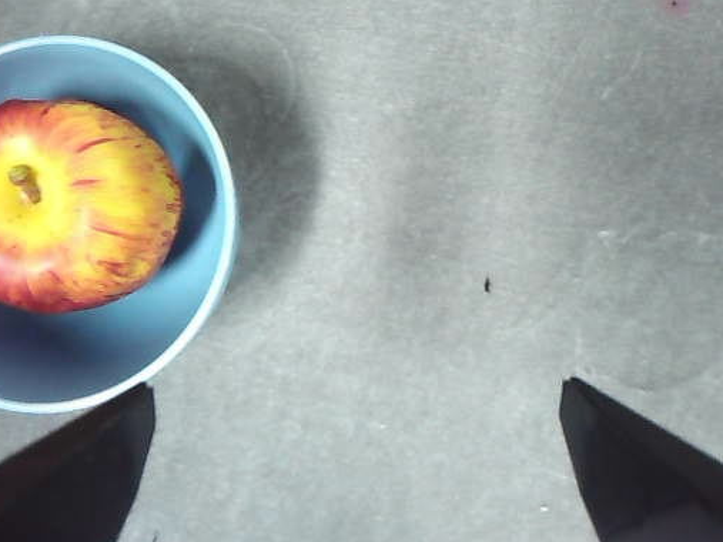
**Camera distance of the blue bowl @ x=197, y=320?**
~19.6 centimetres.

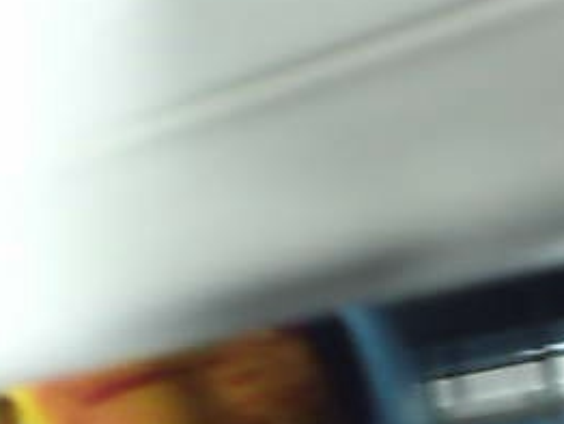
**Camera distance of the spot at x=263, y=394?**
~12.4 centimetres.

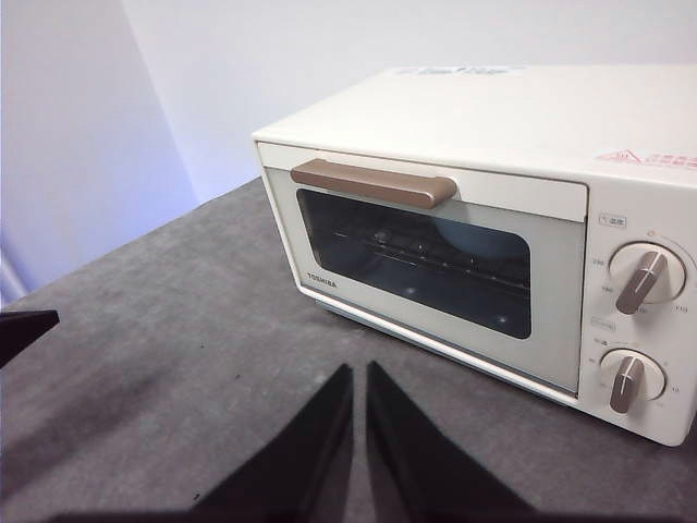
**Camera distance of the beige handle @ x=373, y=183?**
~31.7 centimetres.

